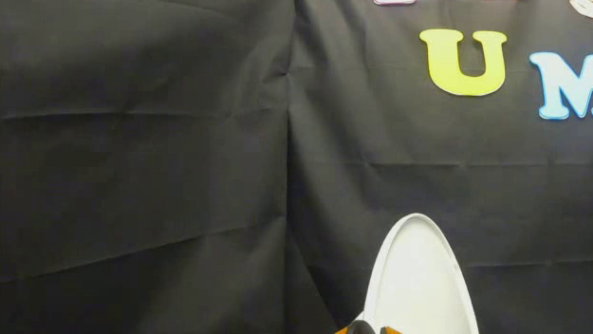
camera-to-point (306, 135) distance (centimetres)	108.3
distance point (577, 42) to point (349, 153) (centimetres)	106.7
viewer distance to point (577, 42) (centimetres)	74.9
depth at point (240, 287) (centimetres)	82.2
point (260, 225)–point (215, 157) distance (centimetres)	27.0
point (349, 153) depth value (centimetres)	106.5
